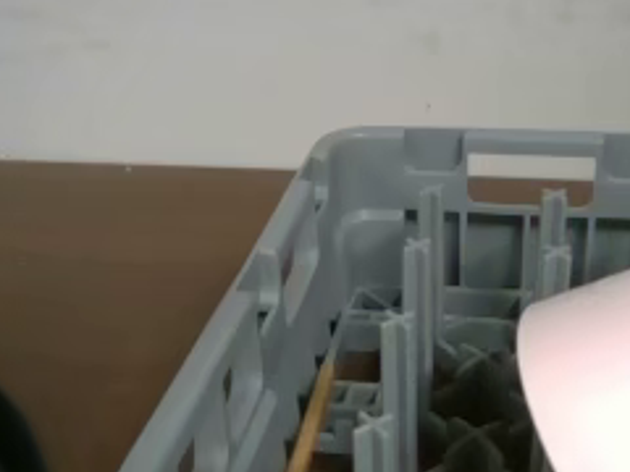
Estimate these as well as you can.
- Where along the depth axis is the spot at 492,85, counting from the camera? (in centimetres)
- About 59.3 cm.
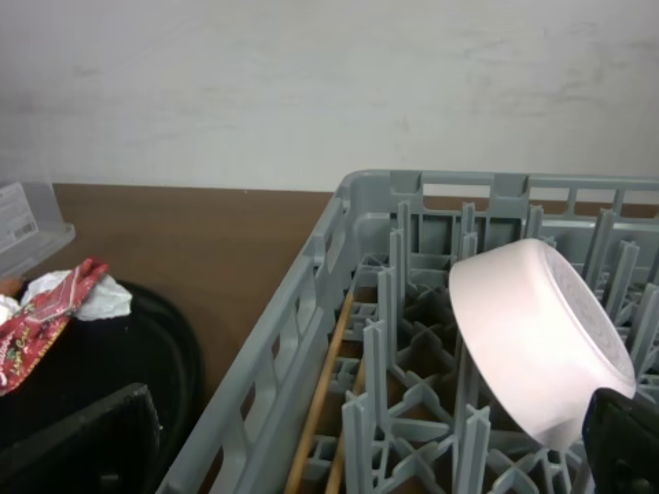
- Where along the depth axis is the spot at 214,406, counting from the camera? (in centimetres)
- About 19.1 cm.
